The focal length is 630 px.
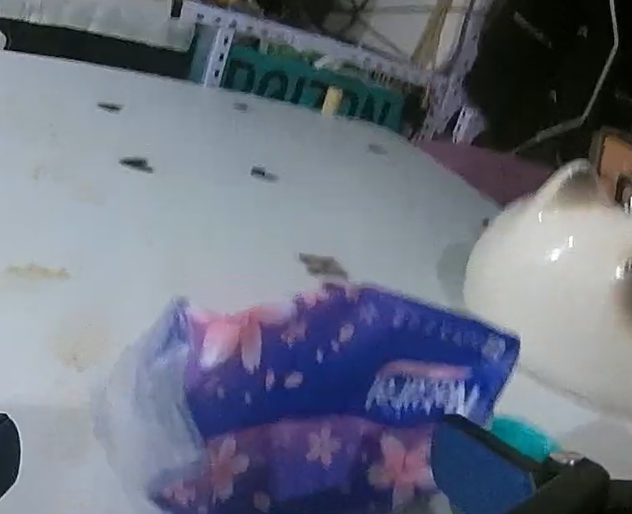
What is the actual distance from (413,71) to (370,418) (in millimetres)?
888

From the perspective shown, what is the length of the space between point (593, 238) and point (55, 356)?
0.286 meters

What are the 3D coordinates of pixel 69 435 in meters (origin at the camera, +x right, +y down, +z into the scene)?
(-0.082, 0.061, 0.193)

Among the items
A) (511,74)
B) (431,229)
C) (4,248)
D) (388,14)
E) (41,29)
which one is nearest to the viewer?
(4,248)

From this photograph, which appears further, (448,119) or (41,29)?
(448,119)

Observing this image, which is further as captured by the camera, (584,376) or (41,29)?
(41,29)

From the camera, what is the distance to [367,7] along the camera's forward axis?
119.2cm

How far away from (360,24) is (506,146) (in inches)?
15.28

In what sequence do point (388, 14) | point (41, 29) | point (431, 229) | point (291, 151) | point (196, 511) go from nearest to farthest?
point (196, 511) < point (431, 229) < point (291, 151) < point (41, 29) < point (388, 14)

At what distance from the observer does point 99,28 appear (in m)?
0.826

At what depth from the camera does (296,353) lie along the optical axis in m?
0.173

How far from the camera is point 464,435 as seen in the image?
130mm

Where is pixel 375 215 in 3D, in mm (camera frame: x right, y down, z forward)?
(51, -35, 530)

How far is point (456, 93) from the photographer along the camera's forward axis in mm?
1008

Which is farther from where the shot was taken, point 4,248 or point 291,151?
point 291,151

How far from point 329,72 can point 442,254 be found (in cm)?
54.1

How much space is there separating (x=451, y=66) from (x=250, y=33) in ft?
1.126

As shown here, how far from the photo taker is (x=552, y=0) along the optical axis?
0.947 m

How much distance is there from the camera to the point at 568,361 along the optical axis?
1.105ft

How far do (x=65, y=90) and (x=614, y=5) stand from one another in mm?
931

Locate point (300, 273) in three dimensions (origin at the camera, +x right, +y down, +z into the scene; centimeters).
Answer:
(-0.9, 1.0, 37.6)

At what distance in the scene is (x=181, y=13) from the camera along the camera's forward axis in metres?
0.809

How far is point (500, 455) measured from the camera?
115 mm
